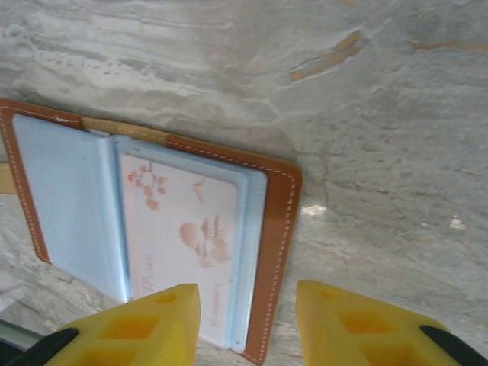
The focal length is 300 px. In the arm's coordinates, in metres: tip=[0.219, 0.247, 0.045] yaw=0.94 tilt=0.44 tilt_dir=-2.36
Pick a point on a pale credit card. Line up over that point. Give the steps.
Pale credit card: at (180, 211)
Where the gripper would land: (276, 252)
Error right in the picture ≈ -0.040 m
Error up in the picture ≈ 0.012 m
Picture right, in the arm's axes = (cos(yaw), sin(yaw)) = (cos(0.94), sin(0.94)) = (0.590, 0.808)
Picture up, in the arm's axes = (-sin(yaw), cos(yaw)) = (-0.808, 0.590)
Move = error right × picture right + error up × picture up = -0.040 × (0.590, 0.808) + 0.012 × (-0.808, 0.590) = (-0.033, -0.025) m
Target = tip + move = (0.219, 0.247) + (-0.033, -0.025) = (0.186, 0.222) m
Distance to move = √((-0.033)² + (-0.025)²) = 0.041 m
Lined up already (within 0.02 m)? 0.041 ≥ 0.02, so no
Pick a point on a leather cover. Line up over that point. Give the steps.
Leather cover: at (284, 174)
Where the gripper would land: (276, 252)
Error right in the picture ≈ 0.002 m
Error up in the picture ≈ 0.033 m
Picture right, in the arm's axes = (cos(yaw), sin(yaw)) = (cos(0.94), sin(0.94)) = (0.590, 0.808)
Picture up, in the arm's axes = (-sin(yaw), cos(yaw)) = (-0.808, 0.590)
Move = error right × picture right + error up × picture up = 0.002 × (0.590, 0.808) + 0.033 × (-0.808, 0.590) = (-0.025, 0.021) m
Target = tip + move = (0.219, 0.247) + (-0.025, 0.021) = (0.194, 0.268) m
Distance to move = √((-0.025)² + 0.021²) = 0.033 m
Lined up already (within 0.02 m)? 0.033 ≥ 0.02, so no
